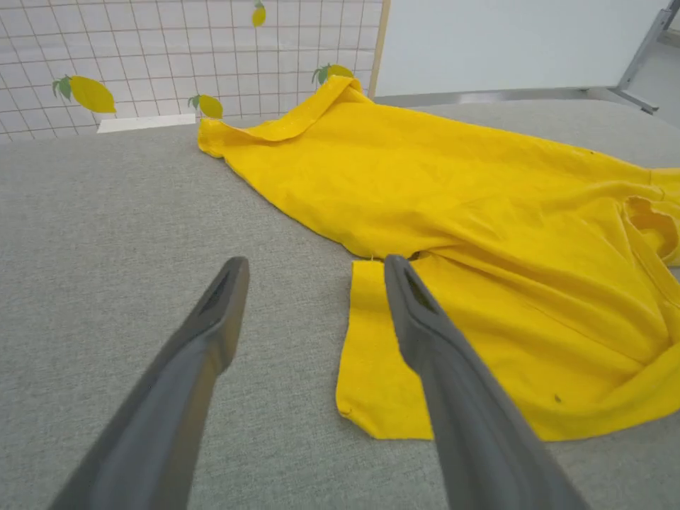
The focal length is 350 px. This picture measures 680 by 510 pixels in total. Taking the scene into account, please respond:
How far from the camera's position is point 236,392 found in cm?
17.7

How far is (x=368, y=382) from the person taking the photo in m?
0.187

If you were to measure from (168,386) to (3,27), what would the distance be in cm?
91.5

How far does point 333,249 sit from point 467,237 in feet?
0.288

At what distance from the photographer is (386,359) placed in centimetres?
19.8

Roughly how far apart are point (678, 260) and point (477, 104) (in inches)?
12.06

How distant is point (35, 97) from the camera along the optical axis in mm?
662

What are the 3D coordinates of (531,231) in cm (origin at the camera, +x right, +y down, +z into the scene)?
(13.9, -1.7, 26.4)

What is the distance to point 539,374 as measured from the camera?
206mm

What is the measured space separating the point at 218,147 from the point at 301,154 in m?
0.079

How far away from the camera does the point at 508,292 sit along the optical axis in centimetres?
23.3

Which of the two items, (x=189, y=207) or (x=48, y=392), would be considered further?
(x=189, y=207)

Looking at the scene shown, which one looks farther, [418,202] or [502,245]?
[418,202]

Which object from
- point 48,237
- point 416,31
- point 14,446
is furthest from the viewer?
point 416,31

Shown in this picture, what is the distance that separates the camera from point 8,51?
58.7 cm

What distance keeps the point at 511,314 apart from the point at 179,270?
0.688 ft

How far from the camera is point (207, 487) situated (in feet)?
0.498

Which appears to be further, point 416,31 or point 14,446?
point 416,31

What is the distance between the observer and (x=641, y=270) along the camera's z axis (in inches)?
10.00

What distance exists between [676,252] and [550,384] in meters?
0.165

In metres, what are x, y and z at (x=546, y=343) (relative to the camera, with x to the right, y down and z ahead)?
(0.118, 0.051, 0.210)

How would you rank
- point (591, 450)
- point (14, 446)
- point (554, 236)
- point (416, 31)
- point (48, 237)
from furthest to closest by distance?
point (416, 31) → point (554, 236) → point (48, 237) → point (591, 450) → point (14, 446)

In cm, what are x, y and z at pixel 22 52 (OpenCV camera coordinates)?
(-64.1, -41.1, 59.7)
